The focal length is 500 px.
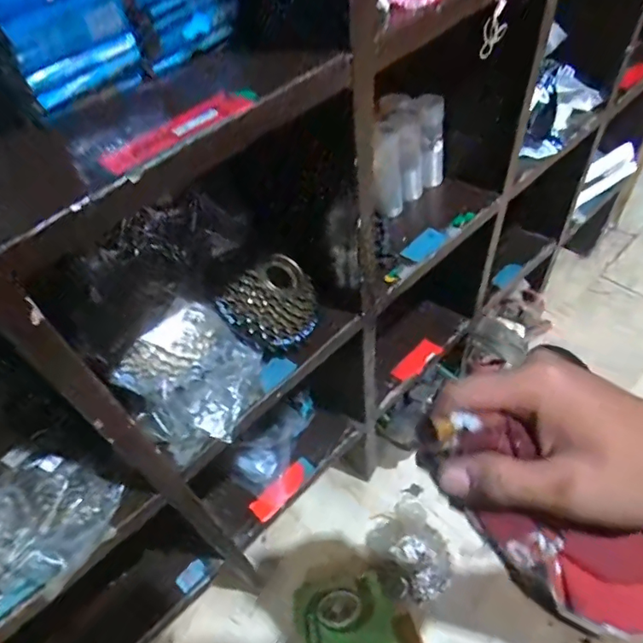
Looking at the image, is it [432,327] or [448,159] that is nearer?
[448,159]

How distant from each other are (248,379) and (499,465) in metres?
0.222

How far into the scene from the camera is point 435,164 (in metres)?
0.553

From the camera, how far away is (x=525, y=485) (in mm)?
225

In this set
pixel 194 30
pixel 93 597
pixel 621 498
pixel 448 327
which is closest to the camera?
pixel 621 498

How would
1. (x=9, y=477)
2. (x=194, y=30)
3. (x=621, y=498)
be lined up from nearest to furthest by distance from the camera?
(x=621, y=498) → (x=194, y=30) → (x=9, y=477)

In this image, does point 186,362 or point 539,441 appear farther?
point 186,362

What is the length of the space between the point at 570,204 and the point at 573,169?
7.6 centimetres

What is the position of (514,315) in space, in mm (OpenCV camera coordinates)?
(327, -11, 850)

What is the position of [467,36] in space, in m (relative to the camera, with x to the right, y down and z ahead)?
(0.129, -0.251, 0.442)

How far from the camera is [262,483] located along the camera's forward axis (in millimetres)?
592

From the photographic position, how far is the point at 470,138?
55.8cm

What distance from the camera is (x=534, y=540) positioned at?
23.2 cm

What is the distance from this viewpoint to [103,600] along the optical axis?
0.559m

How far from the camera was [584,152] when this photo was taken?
67.3 centimetres

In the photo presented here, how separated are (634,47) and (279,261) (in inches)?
26.60

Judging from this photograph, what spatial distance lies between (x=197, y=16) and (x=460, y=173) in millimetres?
387

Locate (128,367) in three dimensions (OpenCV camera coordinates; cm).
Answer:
(-14.4, 3.4, 37.5)

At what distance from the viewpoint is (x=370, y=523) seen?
2.396ft

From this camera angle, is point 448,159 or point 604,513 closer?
point 604,513

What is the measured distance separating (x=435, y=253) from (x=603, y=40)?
49.7 cm

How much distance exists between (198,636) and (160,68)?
68.0cm

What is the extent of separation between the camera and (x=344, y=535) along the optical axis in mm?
732
